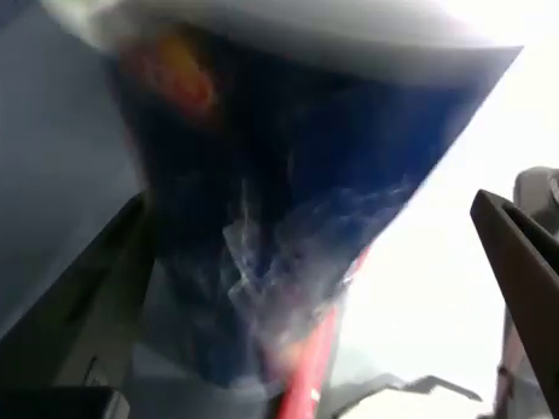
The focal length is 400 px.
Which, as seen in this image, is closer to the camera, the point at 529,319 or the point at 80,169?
the point at 529,319

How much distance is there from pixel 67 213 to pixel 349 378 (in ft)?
3.478

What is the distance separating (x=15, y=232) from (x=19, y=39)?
175 millimetres

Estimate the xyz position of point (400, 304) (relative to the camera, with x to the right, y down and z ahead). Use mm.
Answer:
(394, 314, 1287)

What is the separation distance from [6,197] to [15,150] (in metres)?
0.036

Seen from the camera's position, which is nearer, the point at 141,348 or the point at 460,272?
the point at 141,348

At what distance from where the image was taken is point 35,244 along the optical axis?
21.8 cm

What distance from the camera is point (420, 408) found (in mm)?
897

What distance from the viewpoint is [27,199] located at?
0.232 meters

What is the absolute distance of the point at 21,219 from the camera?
22.5cm

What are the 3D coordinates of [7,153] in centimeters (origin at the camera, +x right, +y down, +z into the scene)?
(-16.7, -3.4, 24.8)

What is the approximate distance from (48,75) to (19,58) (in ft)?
0.094

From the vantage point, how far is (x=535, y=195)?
1.651 feet

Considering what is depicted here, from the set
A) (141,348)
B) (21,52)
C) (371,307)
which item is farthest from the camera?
(371,307)

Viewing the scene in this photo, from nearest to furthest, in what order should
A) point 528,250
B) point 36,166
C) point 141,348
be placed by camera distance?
point 528,250 < point 141,348 < point 36,166

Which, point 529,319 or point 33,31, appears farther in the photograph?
point 33,31

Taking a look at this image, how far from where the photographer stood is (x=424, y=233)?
4.728 feet

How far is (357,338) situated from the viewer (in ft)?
3.913

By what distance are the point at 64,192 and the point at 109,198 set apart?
0.026 meters

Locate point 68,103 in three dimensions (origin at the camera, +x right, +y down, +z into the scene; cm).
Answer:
(-14.5, -7.3, 27.7)

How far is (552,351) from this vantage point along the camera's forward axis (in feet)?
0.295

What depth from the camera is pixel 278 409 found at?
0.631 feet

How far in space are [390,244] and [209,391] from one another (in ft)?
4.171
